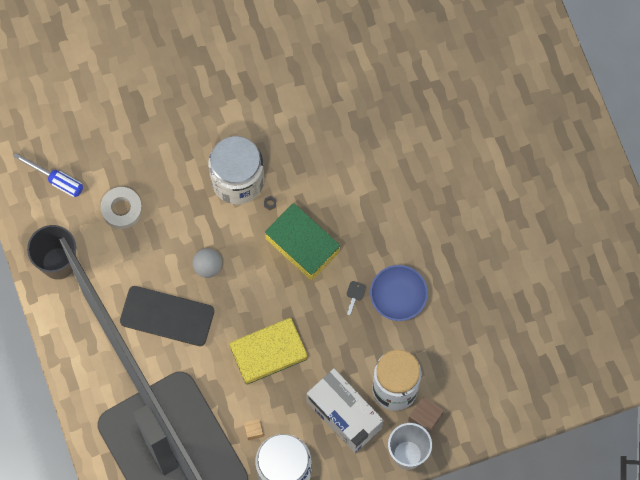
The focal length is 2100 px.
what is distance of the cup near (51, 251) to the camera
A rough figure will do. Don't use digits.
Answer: Three hundred thirty-nine centimetres.
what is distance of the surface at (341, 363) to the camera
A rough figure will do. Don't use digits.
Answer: Three hundred thirty-four centimetres.
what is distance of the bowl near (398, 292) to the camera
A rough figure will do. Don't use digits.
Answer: Three hundred thirty-seven centimetres.
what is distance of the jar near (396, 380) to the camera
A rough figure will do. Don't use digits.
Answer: Three hundred nineteen centimetres.
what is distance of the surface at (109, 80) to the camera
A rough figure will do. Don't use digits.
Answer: Three hundred forty-seven centimetres.
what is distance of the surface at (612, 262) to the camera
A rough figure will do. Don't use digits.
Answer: Three hundred thirty-nine centimetres.
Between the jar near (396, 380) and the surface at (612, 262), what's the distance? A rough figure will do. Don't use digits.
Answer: Forty-four centimetres.
